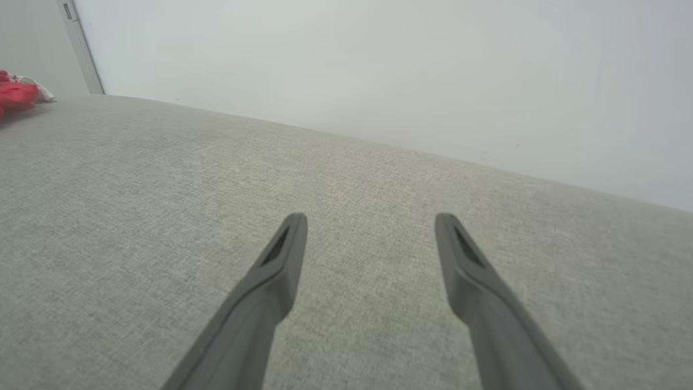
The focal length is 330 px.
The distance from the camera to the pale wall at (408, 48) is 44.8 centimeters.
As for the surface at (490, 187) and the surface at (559, 334), the farther away is the surface at (490, 187).
The scene depth at the surface at (670, 385) is 10.2 centimeters.
From where the picture was taken, the surface at (28, 382) is about 11.0 centimeters away.
The camera is separated from the surface at (210, 243) by 17.1 centimeters.
The range from the camera to the surface at (243, 155) is 27.1 centimeters.
